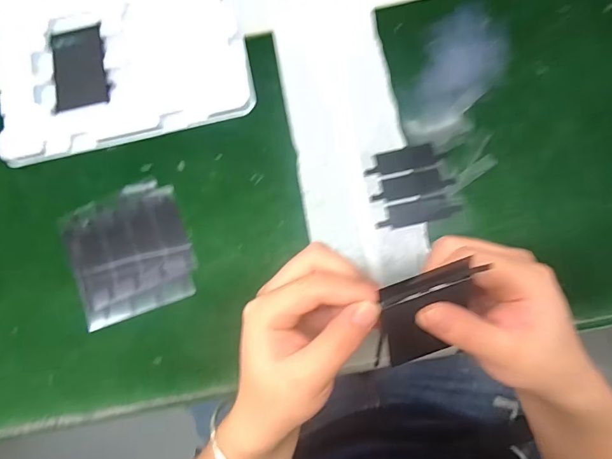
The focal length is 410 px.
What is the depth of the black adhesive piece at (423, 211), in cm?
32.7
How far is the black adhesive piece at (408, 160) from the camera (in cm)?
33.4
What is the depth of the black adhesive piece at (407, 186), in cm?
33.0
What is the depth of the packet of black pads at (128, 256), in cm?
33.6
